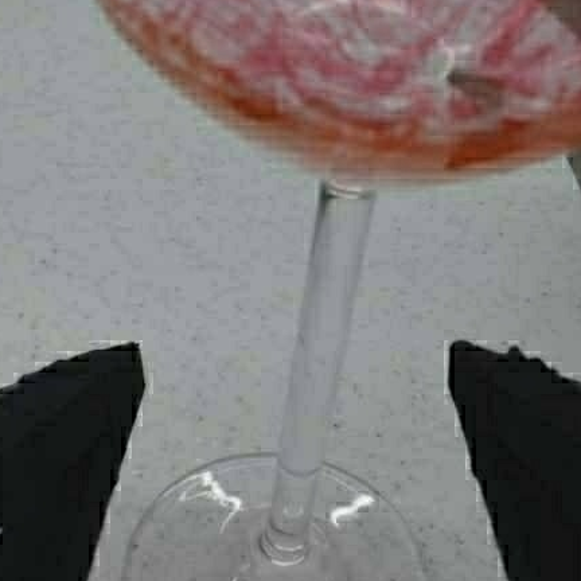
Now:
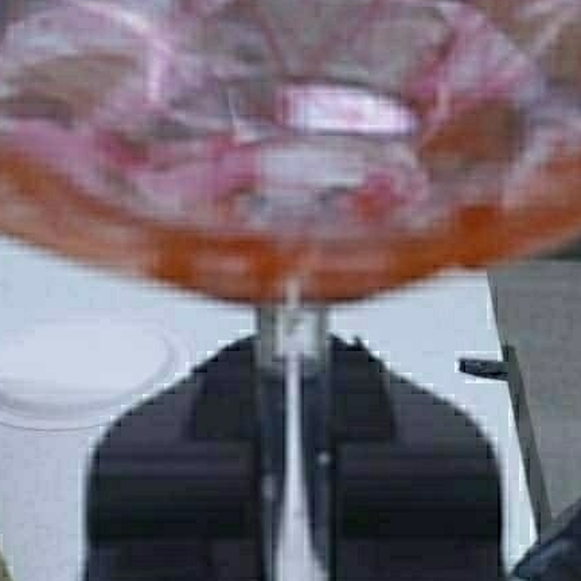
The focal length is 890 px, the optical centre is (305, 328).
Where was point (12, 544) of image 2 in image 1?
out of view
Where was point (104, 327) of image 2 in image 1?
out of view
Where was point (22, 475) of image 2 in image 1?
out of view
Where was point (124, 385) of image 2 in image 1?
out of view
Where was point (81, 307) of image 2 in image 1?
out of view
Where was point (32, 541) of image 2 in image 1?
out of view
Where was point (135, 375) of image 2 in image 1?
out of view
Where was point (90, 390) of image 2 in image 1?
out of view
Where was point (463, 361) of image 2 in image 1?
out of view
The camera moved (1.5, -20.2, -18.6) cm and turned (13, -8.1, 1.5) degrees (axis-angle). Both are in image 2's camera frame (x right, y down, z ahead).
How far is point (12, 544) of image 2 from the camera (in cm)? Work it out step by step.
Match in image 1: out of view, so can't triangulate
Depth ≈ 63.0 cm
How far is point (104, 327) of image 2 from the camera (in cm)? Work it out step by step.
Match in image 1: out of view, so can't triangulate
Depth ≈ 91.1 cm
